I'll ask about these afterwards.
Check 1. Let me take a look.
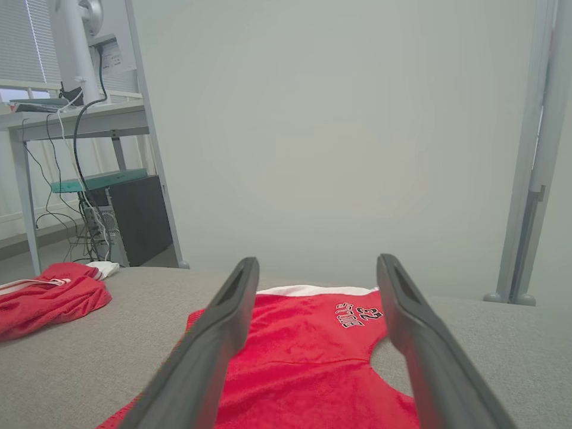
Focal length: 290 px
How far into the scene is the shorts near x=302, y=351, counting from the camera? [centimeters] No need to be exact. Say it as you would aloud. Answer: Thirty-one centimetres.
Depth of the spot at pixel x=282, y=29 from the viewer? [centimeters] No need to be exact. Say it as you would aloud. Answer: Sixty-nine centimetres.
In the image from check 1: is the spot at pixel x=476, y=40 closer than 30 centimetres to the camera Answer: Nope.
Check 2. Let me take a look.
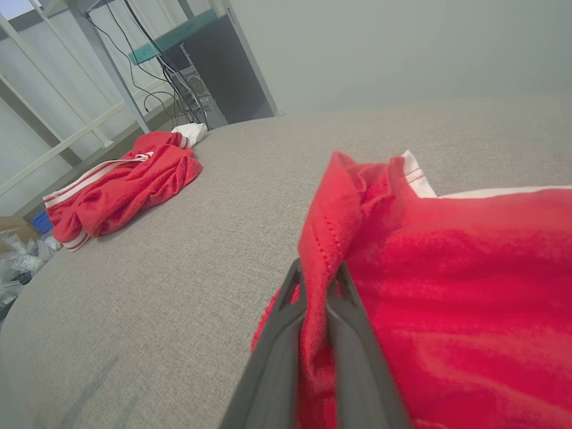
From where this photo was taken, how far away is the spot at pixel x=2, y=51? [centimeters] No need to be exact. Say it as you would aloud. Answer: One hundred seventy-eight centimetres.
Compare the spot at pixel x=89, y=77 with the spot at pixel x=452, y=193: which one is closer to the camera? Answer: The spot at pixel x=452, y=193.
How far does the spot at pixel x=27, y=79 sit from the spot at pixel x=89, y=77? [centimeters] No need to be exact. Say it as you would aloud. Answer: Thirty-four centimetres.
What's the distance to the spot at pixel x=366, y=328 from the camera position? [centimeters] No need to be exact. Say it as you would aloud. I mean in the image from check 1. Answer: Thirty-four centimetres.
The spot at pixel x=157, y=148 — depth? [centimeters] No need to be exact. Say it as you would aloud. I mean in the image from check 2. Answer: Forty-three centimetres.
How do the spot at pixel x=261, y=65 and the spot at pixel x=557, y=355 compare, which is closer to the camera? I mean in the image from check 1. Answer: The spot at pixel x=557, y=355.
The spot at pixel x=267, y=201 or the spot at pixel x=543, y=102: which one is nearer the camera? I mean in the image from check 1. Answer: The spot at pixel x=543, y=102.
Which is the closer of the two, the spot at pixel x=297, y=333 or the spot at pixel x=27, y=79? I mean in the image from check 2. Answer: The spot at pixel x=297, y=333.
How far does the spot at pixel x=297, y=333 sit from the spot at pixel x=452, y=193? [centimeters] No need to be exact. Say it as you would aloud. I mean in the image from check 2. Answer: Sixteen centimetres.
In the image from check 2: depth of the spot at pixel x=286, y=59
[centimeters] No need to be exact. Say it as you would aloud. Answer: Seventy-one centimetres.
